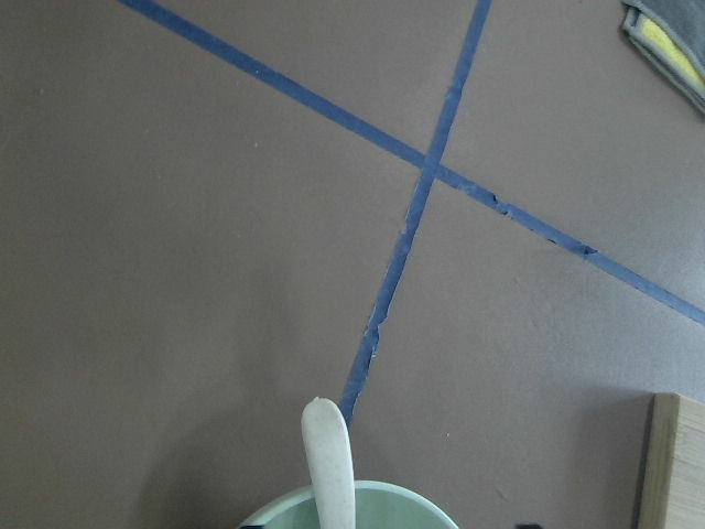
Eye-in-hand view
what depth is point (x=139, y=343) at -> around 24.2 centimetres
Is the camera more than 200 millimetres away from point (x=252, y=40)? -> yes
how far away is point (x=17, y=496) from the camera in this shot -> around 21.6 centimetres
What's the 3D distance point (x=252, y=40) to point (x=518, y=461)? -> around 28.7 centimetres
